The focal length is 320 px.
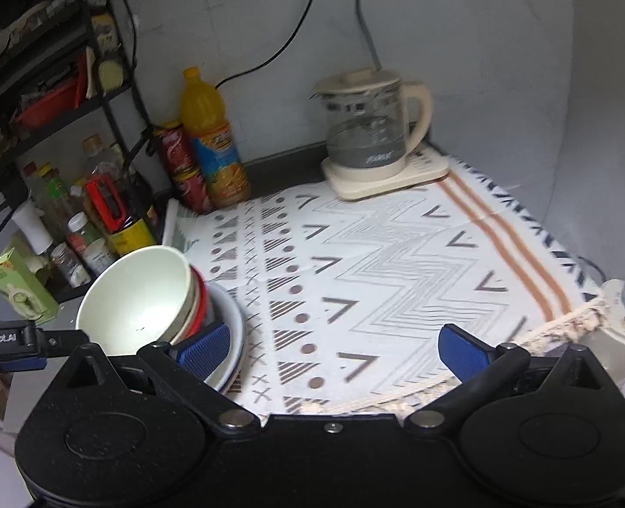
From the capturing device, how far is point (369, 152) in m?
0.522

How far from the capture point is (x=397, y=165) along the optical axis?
0.554 metres

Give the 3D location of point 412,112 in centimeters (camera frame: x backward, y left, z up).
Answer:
(-65.1, -22.0, 31.4)

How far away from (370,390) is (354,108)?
0.410 m

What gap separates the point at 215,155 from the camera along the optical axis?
561 millimetres

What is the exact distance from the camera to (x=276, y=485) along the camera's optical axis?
0.137 ft

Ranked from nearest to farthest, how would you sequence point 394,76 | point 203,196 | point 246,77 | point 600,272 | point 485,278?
point 485,278, point 394,76, point 246,77, point 203,196, point 600,272

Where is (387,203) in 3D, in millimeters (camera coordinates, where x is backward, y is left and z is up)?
(-545, -128, 87)

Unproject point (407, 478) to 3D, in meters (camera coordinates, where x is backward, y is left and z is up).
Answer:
(-0.042, -0.015, -0.036)

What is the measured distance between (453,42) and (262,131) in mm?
486

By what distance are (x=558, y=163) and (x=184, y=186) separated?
1156mm

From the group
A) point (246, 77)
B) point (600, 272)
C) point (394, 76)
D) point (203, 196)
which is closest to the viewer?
point (394, 76)

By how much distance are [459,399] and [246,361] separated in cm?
34.2

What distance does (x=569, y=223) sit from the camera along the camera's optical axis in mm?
893

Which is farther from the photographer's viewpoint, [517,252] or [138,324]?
[517,252]

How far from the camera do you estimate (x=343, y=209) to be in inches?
21.98

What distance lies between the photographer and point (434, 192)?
55.0cm

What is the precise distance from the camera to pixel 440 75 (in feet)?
2.068

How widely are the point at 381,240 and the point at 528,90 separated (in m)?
0.691

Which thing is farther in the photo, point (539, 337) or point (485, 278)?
point (485, 278)

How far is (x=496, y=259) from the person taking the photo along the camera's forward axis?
40.5cm

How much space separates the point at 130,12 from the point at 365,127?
1.646 feet

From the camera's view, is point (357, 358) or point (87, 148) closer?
point (357, 358)
